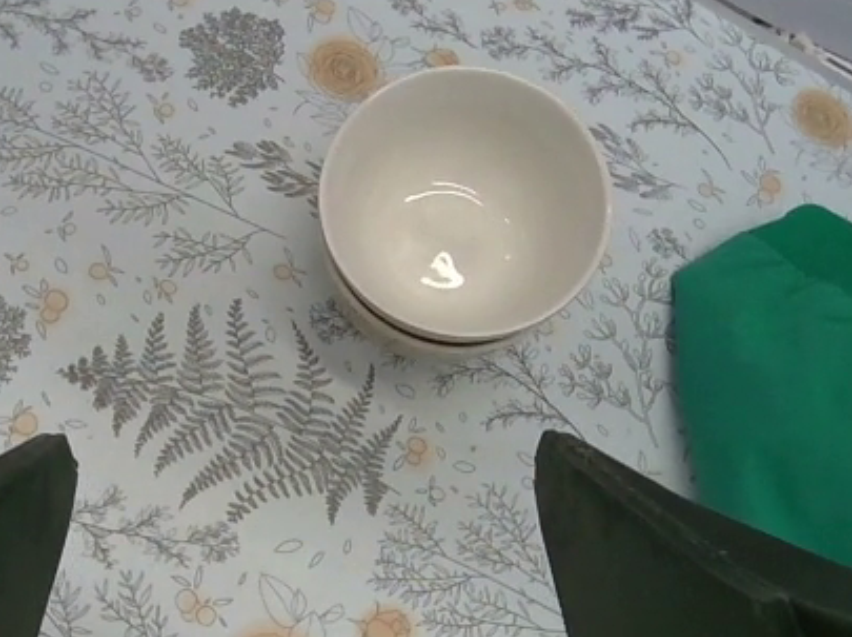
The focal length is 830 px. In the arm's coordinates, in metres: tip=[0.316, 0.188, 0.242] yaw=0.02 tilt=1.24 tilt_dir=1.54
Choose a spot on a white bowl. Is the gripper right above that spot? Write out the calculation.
White bowl: pixel (463, 202)
Going straight down, the gripper lands at: (239, 575)
Gap right in the picture ≈ 0.095 m
Gap up in the picture ≈ 0.162 m
Picture right, in the arm's axes = (cos(yaw), sin(yaw)) = (cos(0.02), sin(0.02)) = (1.000, 0.020)
Picture up, in the arm's axes = (-sin(yaw), cos(yaw)) = (-0.020, 1.000)
Move = gap right × picture right + gap up × picture up = 0.095 × (1.000, 0.020) + 0.162 × (-0.020, 1.000) = (0.092, 0.164) m
New position = tip + move = (0.316, 0.188) + (0.092, 0.164) = (0.408, 0.352) m
Distance to move = √(0.092² + 0.164²) = 0.188 m
Lined up (within 0.02 m)? 0.188 ≥ 0.02, so no
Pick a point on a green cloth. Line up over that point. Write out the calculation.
Green cloth: pixel (838, 381)
Going straight down, the gripper lands at: (239, 575)
Gap right in the picture ≈ 0.253 m
Gap up in the picture ≈ 0.078 m
Picture right, in the arm's axes = (cos(yaw), sin(yaw)) = (cos(0.02), sin(0.02)) = (1.000, 0.020)
Picture up, in the arm's axes = (-sin(yaw), cos(yaw)) = (-0.020, 1.000)
Move = gap right × picture right + gap up × picture up = 0.253 × (1.000, 0.020) + 0.078 × (-0.020, 1.000) = (0.251, 0.083) m
New position = tip + move = (0.316, 0.188) + (0.251, 0.083) = (0.567, 0.271) m
Distance to move = √(0.251² + 0.083²) = 0.264 m
Lined up to begin with (within 0.02 m)? 0.264 ≥ 0.02, so no
